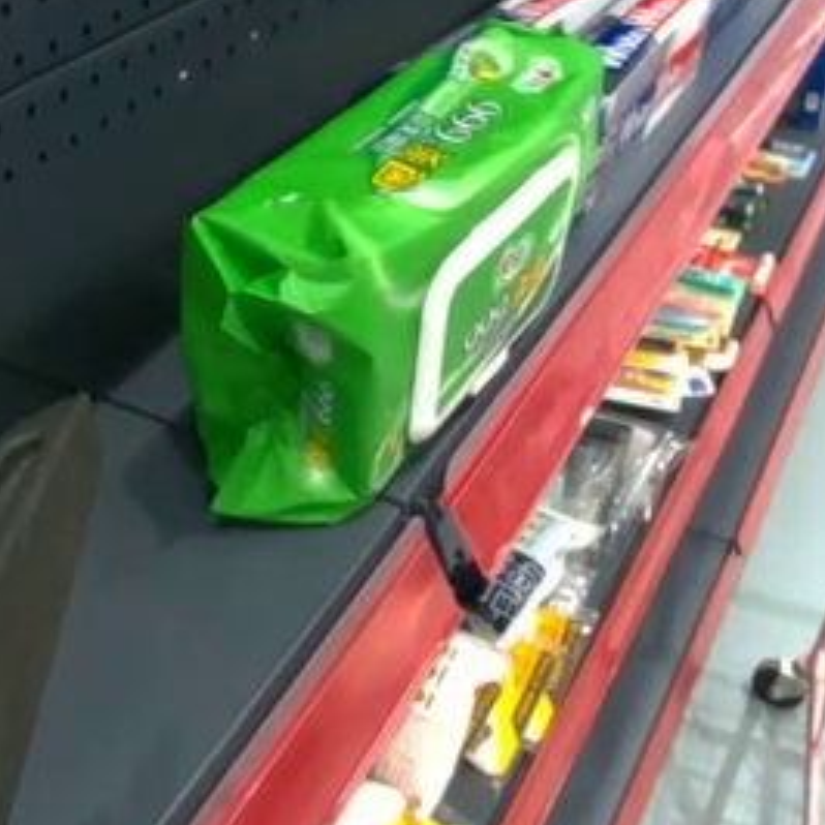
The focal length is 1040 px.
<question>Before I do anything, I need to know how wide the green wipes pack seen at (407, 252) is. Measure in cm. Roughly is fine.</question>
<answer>11 centimeters</answer>
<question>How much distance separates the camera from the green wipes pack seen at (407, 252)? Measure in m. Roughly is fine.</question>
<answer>0.30 meters</answer>
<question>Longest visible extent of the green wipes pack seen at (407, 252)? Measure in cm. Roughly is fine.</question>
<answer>21 centimeters</answer>
